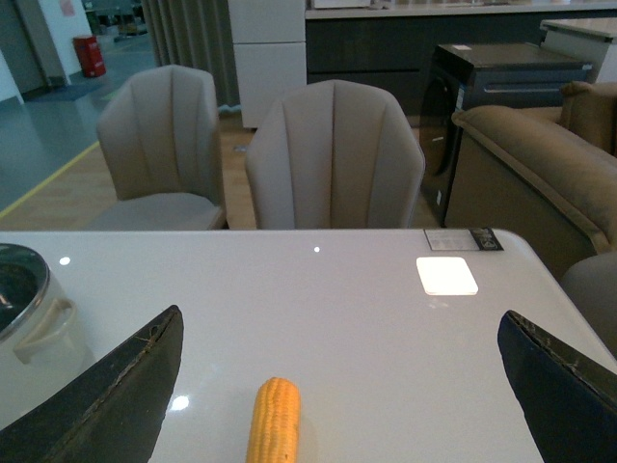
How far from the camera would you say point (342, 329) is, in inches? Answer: The estimated depth of point (342, 329) from the camera is 22.1 inches.
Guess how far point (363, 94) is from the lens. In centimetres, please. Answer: The distance between the lens and point (363, 94) is 102.0 centimetres.
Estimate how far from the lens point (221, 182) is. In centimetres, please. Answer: Point (221, 182) is at a depth of 138.7 centimetres.
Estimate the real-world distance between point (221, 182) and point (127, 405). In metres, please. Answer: The direct distance between point (221, 182) and point (127, 405) works out to 1.361 metres.
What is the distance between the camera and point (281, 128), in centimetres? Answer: The range from the camera to point (281, 128) is 102.5 centimetres.
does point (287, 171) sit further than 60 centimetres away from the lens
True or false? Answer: True
